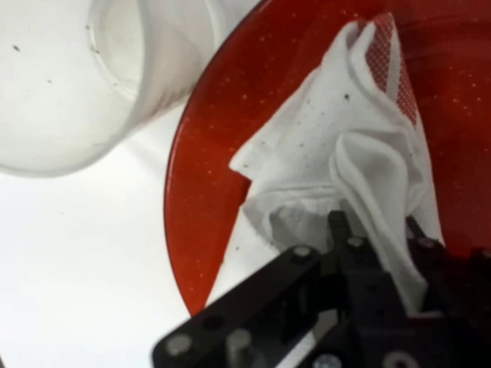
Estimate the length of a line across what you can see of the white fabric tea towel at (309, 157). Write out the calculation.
Actual size ≈ 8.4 cm
Opposite edges: (235, 153), (430, 164)
Apparent size = sqrt((430 - 235)^2 + (164 - 153)^2) = 195 px
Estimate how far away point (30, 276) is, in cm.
24.0
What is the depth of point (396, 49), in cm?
14.9
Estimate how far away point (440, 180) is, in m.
0.181
